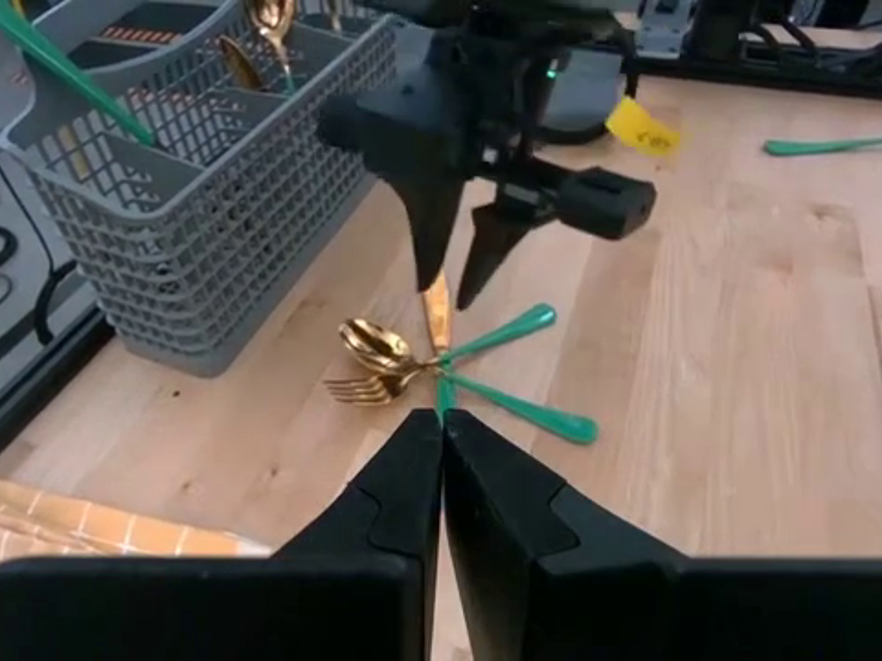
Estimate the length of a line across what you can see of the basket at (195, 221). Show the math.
True size ≈ 20.6 cm
Edges: (183, 38), (266, 314)
Apparent size = √((266 − 183)² + (314 − 38)²) = 288 px
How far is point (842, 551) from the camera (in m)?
0.294
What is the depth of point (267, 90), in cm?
48.5
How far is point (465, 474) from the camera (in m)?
0.089
